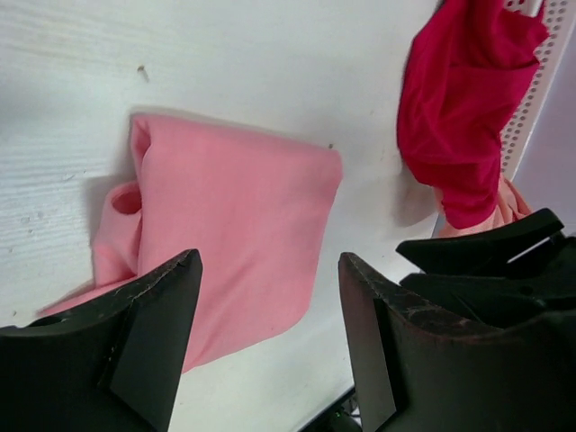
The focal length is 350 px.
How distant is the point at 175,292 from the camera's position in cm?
11.6

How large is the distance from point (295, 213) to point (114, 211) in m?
0.166

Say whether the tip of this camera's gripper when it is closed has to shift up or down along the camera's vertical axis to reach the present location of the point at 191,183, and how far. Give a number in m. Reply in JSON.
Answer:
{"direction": "up", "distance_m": 0.041}

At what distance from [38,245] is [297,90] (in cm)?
22.4

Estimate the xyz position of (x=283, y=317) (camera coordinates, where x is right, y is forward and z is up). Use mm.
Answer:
(3, 376, -104)

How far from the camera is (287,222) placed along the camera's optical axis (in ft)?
1.083

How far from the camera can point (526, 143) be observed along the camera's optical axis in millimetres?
601

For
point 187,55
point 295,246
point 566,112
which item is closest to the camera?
point 187,55

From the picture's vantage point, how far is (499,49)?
403mm

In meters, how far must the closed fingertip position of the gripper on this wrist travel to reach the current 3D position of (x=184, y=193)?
0.111

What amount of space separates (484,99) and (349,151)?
18.5cm

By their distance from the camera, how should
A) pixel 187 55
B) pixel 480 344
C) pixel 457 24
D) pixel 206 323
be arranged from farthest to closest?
pixel 457 24
pixel 206 323
pixel 187 55
pixel 480 344

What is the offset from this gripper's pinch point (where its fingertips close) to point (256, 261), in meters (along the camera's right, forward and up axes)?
(-0.016, 0.165, -0.020)

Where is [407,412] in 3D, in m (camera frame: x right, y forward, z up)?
(0.026, 0.073, -0.040)

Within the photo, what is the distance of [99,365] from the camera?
2.74 inches

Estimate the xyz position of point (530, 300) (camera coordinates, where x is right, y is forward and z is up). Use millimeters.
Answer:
(165, 231, -53)

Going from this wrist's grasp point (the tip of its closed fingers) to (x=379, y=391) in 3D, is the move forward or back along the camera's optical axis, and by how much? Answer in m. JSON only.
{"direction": "back", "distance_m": 0.063}

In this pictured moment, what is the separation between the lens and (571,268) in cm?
23.2

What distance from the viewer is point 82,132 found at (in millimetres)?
200

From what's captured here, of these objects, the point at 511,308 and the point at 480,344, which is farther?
the point at 511,308

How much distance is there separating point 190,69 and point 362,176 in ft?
0.854

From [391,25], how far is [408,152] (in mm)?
159

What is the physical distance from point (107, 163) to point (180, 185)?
1.79 inches

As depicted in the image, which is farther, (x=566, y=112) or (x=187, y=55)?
(x=566, y=112)

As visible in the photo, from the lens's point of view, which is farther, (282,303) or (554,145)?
(554,145)

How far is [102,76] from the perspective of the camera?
7.74 inches

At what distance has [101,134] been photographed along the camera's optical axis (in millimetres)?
208
